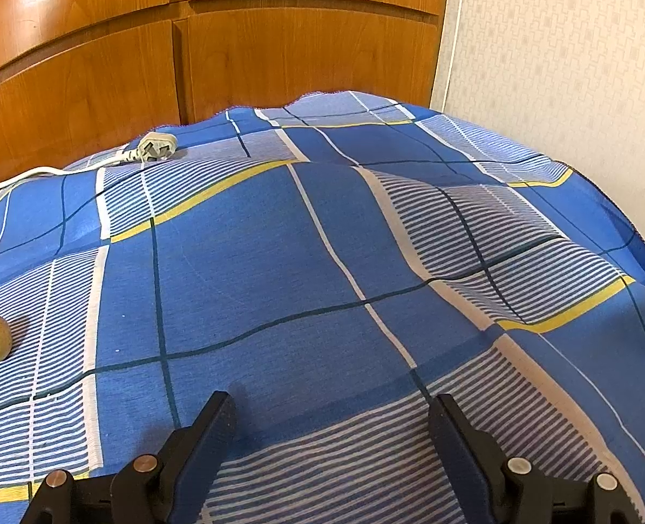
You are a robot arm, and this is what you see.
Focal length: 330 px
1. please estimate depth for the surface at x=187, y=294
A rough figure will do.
16 cm.
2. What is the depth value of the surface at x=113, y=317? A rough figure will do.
14 cm.
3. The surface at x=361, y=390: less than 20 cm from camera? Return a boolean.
True
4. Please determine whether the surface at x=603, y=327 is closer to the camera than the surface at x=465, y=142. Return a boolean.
True
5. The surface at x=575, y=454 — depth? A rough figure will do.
8 cm.
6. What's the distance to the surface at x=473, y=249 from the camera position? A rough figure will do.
18 cm.
